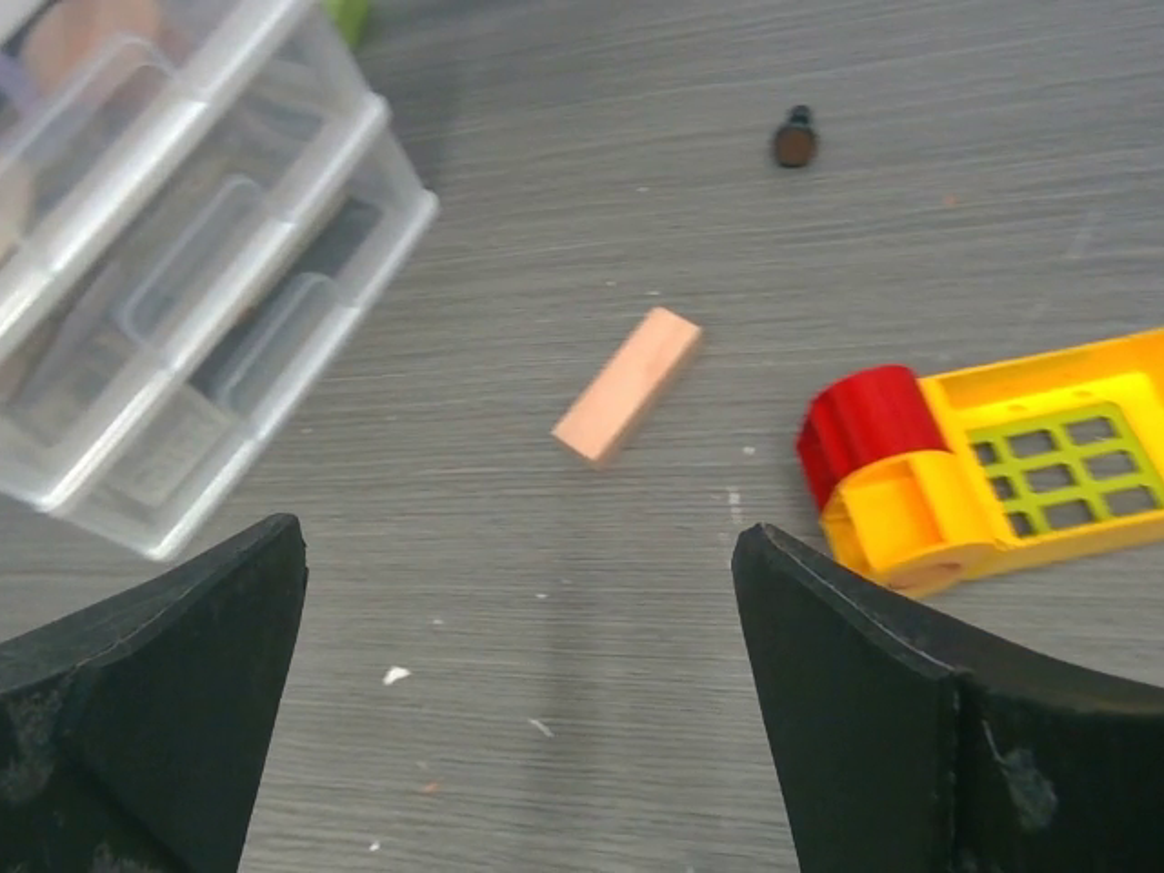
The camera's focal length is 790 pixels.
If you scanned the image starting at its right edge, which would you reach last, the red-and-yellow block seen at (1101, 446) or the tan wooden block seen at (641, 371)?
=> the tan wooden block
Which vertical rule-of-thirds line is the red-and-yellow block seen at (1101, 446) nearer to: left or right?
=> right
